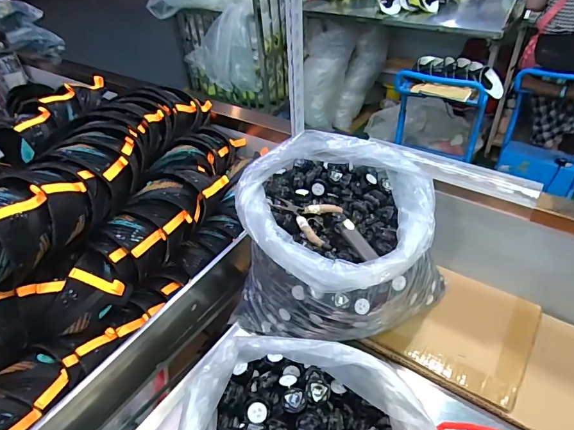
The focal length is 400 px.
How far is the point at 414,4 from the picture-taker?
2072 millimetres

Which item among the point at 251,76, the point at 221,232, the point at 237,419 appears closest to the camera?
the point at 237,419

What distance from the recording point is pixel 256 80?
2.672 meters

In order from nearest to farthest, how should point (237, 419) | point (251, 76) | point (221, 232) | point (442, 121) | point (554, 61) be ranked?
point (237, 419), point (221, 232), point (554, 61), point (442, 121), point (251, 76)

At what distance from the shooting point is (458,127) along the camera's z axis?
2297mm

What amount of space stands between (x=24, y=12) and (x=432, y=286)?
5.618 ft

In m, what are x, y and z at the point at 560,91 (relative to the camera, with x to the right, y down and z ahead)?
(1.184, -0.533, 1.718)

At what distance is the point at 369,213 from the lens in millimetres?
593

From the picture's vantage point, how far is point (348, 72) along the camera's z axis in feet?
8.762

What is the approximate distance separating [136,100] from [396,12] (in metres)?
1.867

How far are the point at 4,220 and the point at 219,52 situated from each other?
229.4cm

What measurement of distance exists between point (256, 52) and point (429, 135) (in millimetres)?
1207

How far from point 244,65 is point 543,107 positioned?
68.21 inches

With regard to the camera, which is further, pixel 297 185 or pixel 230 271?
pixel 230 271

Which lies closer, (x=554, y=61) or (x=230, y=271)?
(x=230, y=271)

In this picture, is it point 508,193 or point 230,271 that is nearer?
point 508,193

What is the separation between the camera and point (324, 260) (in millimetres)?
464

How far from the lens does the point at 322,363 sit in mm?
413

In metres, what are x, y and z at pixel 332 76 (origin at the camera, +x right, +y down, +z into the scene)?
(0.301, -0.916, 2.625)

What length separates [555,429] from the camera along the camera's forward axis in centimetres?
56.7

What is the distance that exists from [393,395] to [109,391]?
0.396 metres

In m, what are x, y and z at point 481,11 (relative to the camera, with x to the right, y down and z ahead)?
(1.141, -1.194, 2.334)

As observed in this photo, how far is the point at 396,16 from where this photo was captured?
7.122 ft
